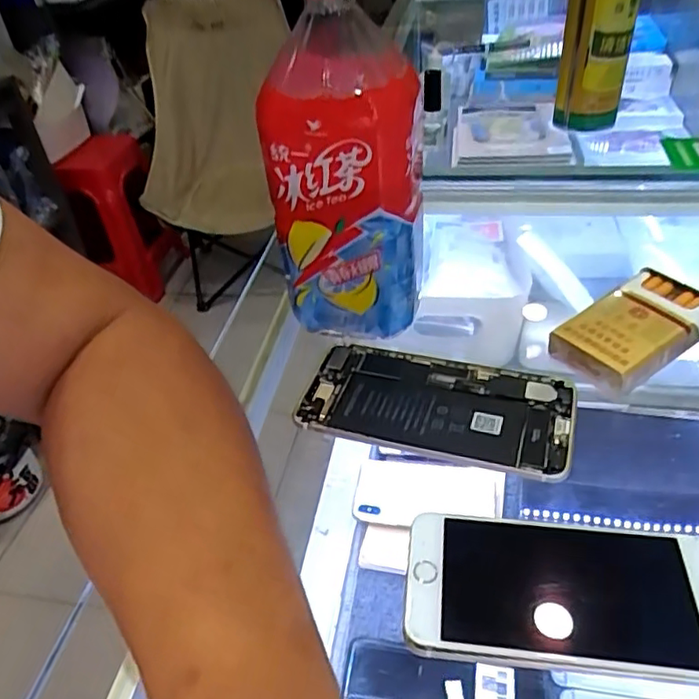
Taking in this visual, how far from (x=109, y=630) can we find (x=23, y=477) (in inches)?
23.68

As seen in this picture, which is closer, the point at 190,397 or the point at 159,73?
the point at 190,397

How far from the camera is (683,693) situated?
0.47 m

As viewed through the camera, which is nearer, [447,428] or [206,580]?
[206,580]

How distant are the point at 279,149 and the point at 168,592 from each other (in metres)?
0.23

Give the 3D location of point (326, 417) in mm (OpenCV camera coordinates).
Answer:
(-13, 40, 355)

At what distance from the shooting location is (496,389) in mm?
363

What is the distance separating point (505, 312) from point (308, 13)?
0.45 m

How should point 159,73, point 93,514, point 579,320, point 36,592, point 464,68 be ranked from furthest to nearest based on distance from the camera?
point 159,73, point 464,68, point 36,592, point 579,320, point 93,514

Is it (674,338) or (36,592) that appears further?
(36,592)

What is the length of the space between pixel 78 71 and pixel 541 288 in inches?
70.00

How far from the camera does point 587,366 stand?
1.185ft

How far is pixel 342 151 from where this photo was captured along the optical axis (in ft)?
1.06

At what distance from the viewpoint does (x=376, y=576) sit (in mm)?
566

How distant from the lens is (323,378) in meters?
0.38

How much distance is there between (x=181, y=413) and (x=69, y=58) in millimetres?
2023

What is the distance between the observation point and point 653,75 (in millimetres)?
1337

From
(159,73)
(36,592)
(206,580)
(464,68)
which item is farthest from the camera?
(159,73)

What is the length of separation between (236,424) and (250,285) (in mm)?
1720

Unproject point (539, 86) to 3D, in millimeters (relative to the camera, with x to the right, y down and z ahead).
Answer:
(430, -596, 1387)

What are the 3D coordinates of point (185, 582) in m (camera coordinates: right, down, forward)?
(-0.059, 0.084, 0.216)

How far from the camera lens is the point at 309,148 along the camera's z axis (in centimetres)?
33.0

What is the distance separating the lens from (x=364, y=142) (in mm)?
312
